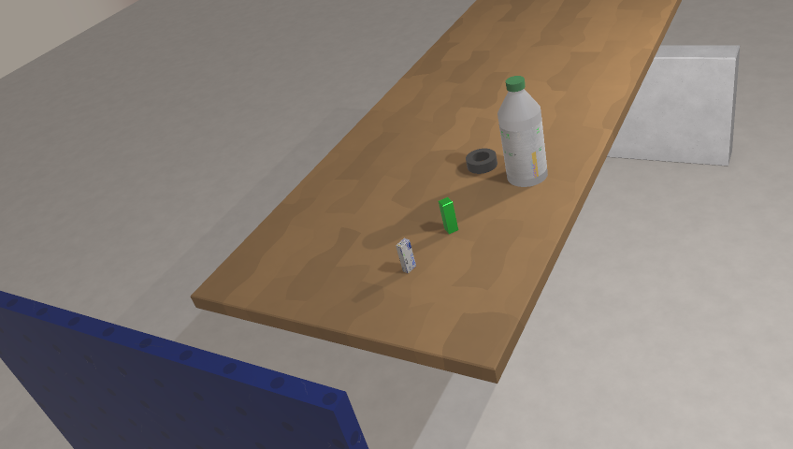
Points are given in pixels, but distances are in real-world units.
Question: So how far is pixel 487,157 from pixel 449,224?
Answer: ~0.214 m.

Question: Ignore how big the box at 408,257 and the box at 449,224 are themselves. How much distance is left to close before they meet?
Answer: ~0.086 m.

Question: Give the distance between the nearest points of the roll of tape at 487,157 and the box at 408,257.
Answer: ~0.254 m.

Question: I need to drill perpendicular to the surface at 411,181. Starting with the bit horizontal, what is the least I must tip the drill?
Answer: ~90°.

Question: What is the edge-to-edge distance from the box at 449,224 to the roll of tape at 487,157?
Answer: ~0.150 m.

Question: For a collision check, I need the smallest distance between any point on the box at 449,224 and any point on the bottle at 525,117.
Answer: ~0.138 m.

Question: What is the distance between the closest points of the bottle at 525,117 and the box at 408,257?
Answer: ~0.245 m.

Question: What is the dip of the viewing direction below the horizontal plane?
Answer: ~35°.

